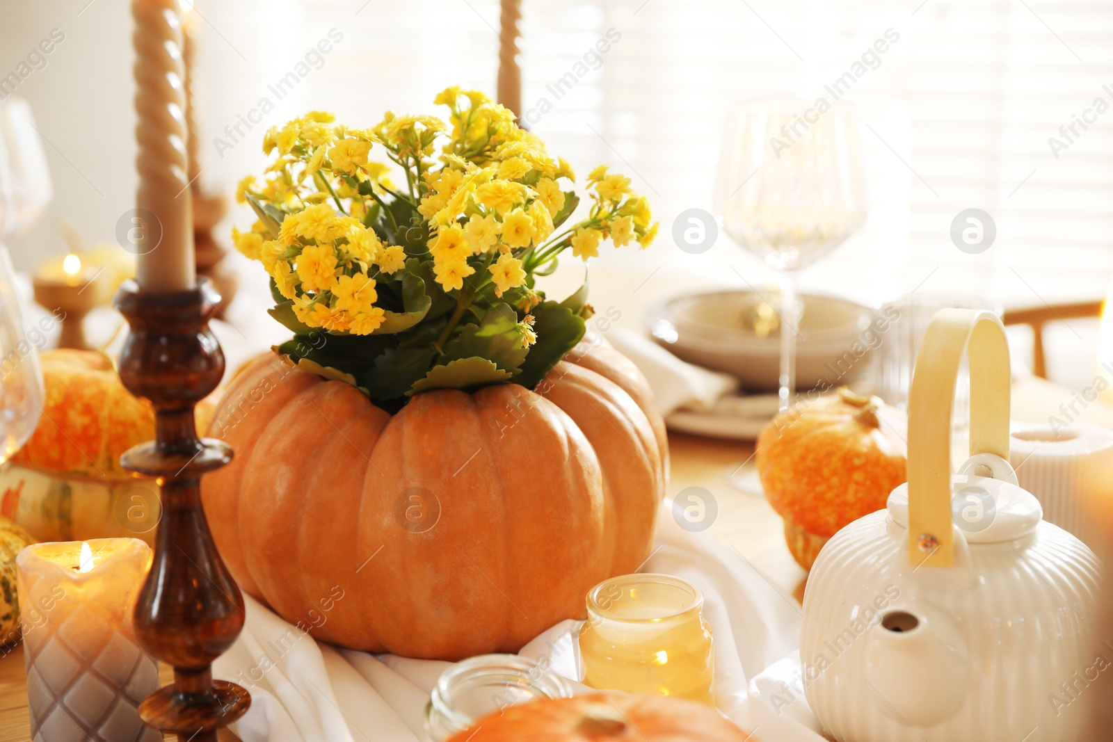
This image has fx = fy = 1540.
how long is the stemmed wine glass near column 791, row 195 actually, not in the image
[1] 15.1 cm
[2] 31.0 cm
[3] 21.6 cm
3
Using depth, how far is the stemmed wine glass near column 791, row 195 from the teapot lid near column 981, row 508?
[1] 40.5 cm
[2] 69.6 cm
1
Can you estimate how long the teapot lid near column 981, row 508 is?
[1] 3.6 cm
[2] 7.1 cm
2
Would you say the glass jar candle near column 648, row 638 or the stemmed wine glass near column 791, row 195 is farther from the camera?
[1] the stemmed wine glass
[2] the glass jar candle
1
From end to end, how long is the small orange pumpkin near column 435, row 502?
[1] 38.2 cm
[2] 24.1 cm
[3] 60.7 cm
2
